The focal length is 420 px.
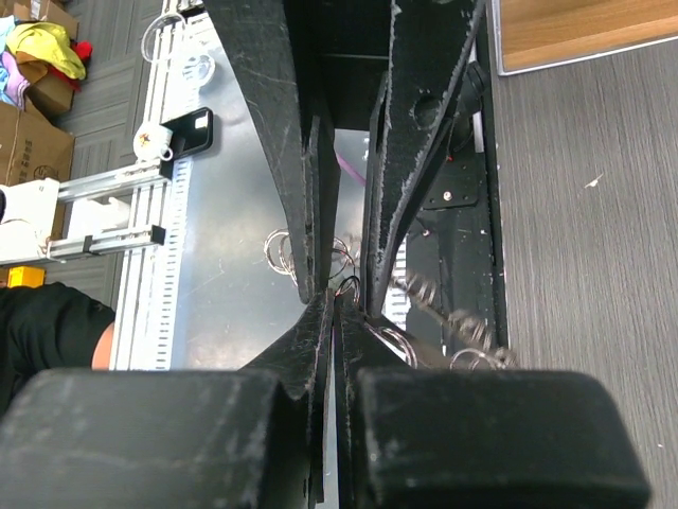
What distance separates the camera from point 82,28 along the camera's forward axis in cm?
238.4

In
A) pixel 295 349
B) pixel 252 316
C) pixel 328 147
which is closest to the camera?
pixel 295 349

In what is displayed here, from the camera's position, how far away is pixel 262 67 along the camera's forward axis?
0.358ft

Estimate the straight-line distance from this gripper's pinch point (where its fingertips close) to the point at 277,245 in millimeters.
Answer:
452

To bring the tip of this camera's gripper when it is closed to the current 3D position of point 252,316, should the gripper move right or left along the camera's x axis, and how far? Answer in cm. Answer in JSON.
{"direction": "left", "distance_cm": 12.1}

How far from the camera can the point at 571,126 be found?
478mm

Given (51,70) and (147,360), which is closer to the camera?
(147,360)

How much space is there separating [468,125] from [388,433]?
51.7 centimetres

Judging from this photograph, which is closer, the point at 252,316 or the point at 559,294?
the point at 559,294

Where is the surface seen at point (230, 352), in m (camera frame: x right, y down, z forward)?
(-0.155, 0.139, 0.583)

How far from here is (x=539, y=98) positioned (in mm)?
499

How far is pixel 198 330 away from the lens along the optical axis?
0.613 metres

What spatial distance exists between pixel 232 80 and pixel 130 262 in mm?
354

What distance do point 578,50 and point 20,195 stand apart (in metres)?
0.905

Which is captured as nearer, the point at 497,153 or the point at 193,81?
the point at 497,153

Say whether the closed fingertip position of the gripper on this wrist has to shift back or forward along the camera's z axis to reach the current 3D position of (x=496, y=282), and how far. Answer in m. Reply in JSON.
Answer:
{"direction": "forward", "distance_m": 0.325}

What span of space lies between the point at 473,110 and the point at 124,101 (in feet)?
7.076

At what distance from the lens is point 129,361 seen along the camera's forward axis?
2.143 ft

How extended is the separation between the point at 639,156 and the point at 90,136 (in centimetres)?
238.7

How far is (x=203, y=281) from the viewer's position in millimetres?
629

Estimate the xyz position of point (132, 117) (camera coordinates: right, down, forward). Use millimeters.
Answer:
(-1021, -672, 2022)

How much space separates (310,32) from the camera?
0.120 metres

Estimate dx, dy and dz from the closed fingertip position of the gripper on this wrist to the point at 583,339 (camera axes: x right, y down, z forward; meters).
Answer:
(0.255, 0.071, 0.278)

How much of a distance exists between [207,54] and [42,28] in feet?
6.684

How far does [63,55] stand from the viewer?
6.959ft

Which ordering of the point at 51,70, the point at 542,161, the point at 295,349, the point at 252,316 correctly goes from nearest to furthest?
the point at 295,349, the point at 542,161, the point at 252,316, the point at 51,70

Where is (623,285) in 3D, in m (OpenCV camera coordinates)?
(0.292, 0.033, 0.425)
